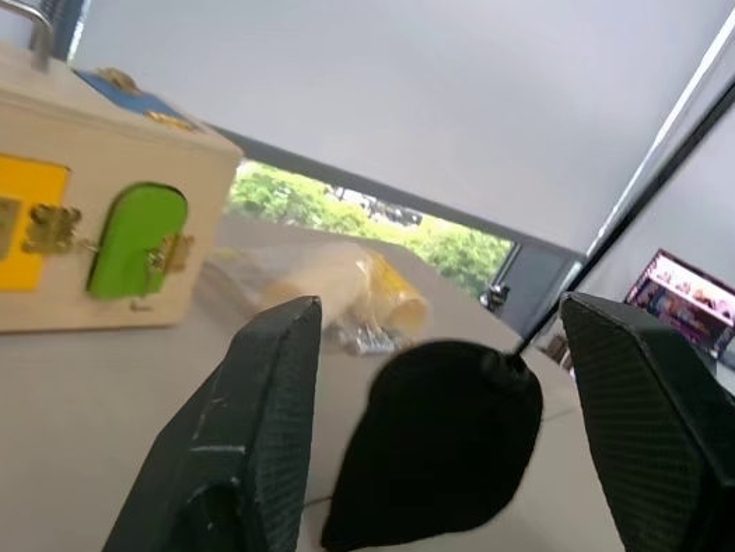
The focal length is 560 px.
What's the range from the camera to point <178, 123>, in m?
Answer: 0.314 m
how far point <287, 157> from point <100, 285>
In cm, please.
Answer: 55.3 cm
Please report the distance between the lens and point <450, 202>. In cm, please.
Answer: 112.7 cm
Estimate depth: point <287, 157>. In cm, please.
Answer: 83.4 cm
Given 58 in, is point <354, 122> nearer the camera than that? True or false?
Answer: true
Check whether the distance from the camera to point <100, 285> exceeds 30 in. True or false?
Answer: false
